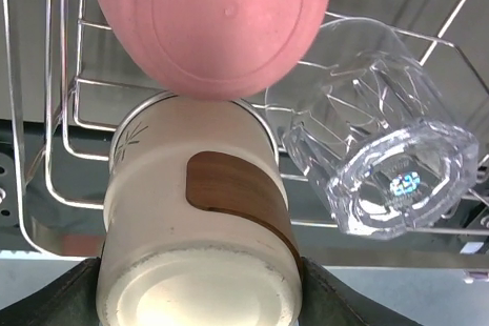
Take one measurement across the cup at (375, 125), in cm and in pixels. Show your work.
True size: about 6.9 cm
Endpoints: (308, 176), (432, 83)
Size in the image = sqrt((432 - 308)^2 + (176 - 83)^2) = 155 px
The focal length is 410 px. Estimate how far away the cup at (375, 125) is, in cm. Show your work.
Depth = focal length * true size / size in the image = 410 * 6.9 / 155 = 18.3 cm
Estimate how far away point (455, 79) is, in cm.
28.3
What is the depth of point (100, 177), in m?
0.30
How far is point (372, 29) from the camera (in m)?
0.23
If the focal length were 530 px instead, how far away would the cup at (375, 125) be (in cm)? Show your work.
Depth = focal length * true size / size in the image = 530 * 6.9 / 155 = 23.6 cm
